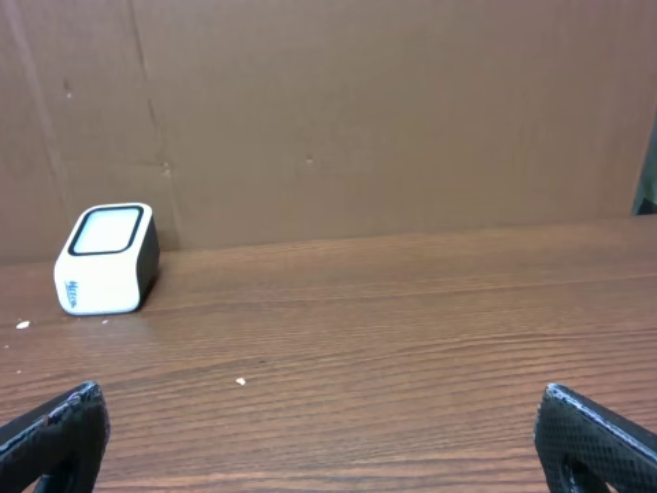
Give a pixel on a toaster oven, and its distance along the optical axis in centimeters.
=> Not in this picture
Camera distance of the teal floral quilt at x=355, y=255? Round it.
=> Not in view
Locate the brown cardboard wall with one point.
=> x=405, y=111
